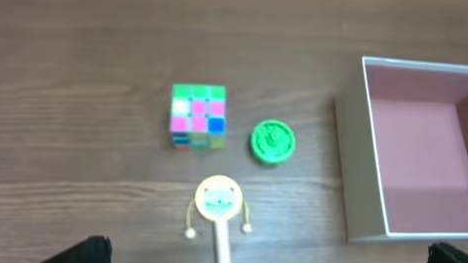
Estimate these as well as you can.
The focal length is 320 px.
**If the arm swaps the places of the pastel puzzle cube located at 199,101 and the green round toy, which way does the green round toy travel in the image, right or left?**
left

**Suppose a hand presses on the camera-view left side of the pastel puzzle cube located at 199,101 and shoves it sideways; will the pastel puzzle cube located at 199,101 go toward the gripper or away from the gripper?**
toward the gripper

